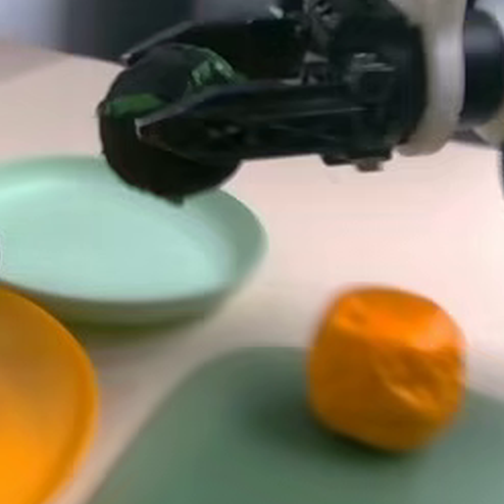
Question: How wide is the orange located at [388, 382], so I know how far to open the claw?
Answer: Looks like 2.6 inches.

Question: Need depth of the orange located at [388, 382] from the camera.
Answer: The orange located at [388, 382] sits about 12.6 inches away.

